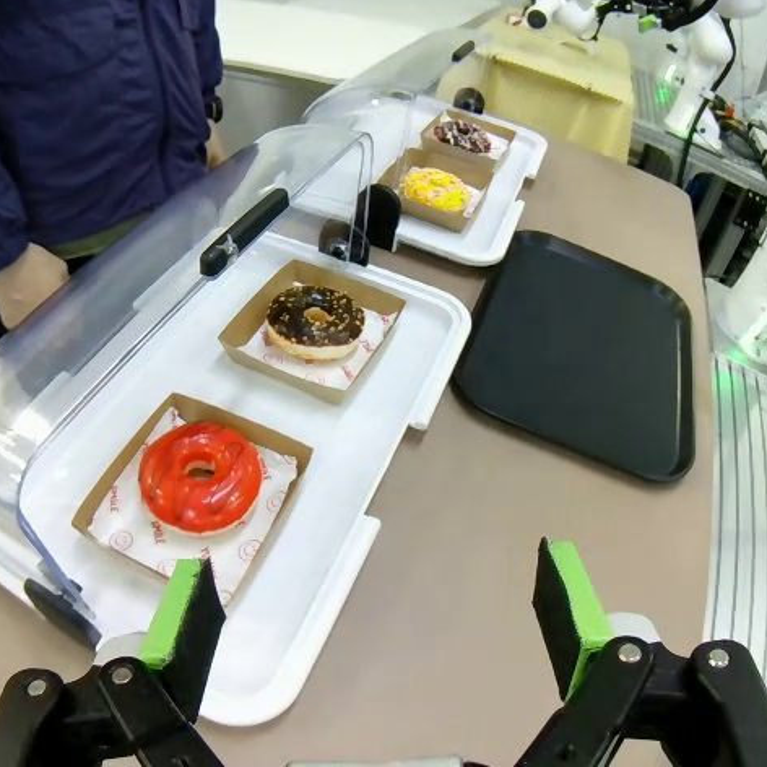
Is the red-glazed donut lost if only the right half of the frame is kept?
Yes
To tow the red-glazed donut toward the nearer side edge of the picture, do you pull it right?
No
